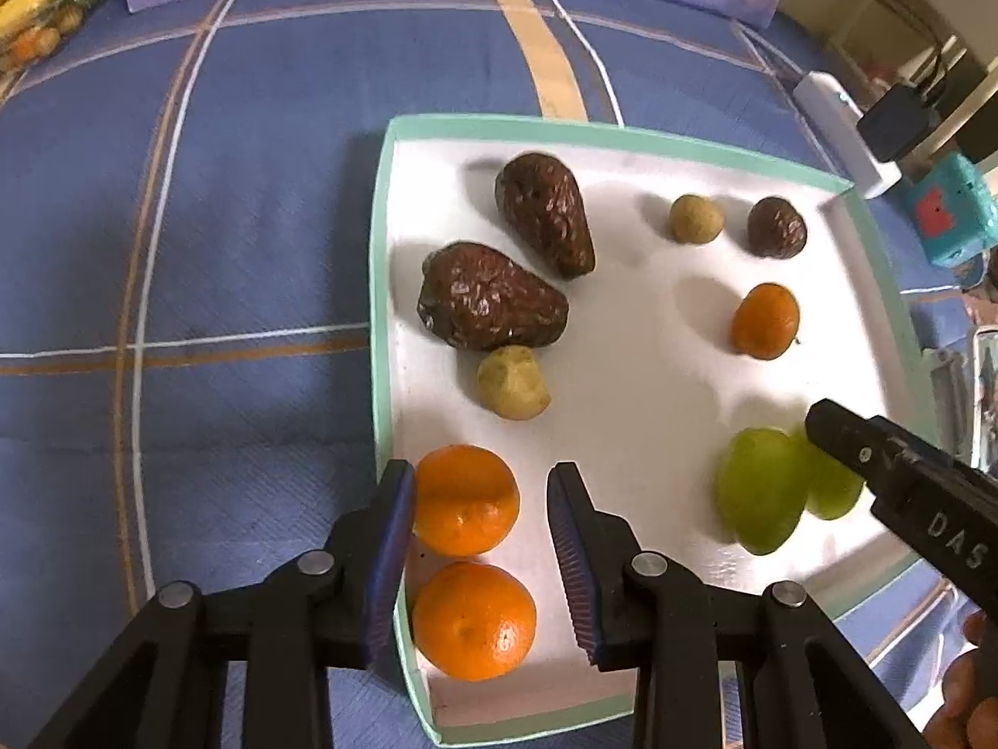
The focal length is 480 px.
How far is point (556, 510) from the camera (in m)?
0.10
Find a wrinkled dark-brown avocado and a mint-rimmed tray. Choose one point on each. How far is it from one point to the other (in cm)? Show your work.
Wrinkled dark-brown avocado: pixel (478, 300), depth ≈ 15.3 cm
Mint-rimmed tray: pixel (651, 391), depth ≈ 18.2 cm
Offset in the image plane ≈ 7.7 cm
Depth offset = 18.2 − 15.3 = 2.9 cm
Total distance = √(offset in the image plane² + depth offset²) = √(7.7² + 2.9²) = 8.2 cm
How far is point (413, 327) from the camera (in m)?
0.18
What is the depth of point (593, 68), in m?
0.24
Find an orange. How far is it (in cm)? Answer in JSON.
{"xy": [474, 618], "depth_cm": 11.9}
